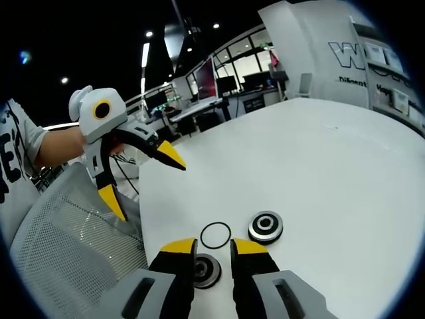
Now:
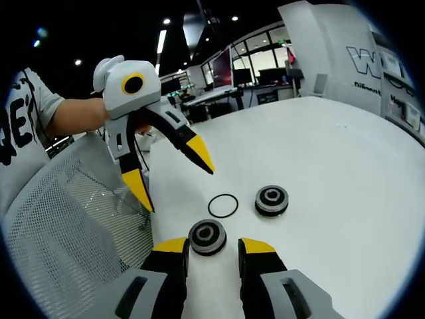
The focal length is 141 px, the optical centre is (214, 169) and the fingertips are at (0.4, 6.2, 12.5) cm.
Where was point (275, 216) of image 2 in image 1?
[270, 243]
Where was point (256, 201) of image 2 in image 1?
[249, 230]
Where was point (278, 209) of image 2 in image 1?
[273, 237]
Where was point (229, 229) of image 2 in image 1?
[224, 260]
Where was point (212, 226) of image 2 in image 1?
[206, 261]
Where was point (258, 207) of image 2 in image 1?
[252, 237]
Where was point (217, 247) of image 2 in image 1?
[213, 281]
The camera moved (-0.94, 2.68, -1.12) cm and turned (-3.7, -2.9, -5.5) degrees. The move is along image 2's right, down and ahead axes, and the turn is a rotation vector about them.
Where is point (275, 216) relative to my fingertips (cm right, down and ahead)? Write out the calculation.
Same point in image 1: (270, 243)
Lens distortion: too large to triangulate
Depth by eye ≈ 14.8 cm
Right of the camera ≈ 7.2 cm
Down from the camera ≈ 5.5 cm
From the fingertips = (right, down, depth) - fingertips = (7.2, 5.5, 14.8) - (0.4, 6.2, 12.5) = (6.8, -0.7, 2.3) cm
If I closed now, would that point be between the fingertips? no
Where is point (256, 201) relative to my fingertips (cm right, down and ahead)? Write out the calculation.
Same point in image 1: (249, 230)
Lens distortion: too large to triangulate
Depth by eye ≈ 16.4 cm
Right of the camera ≈ 5.2 cm
Down from the camera ≈ 3.9 cm
From the fingertips = (right, down, depth) - fingertips = (5.2, 3.9, 16.4) - (0.4, 6.2, 12.5) = (4.8, -2.3, 3.9) cm
If I closed now, would that point be between the fingertips? no
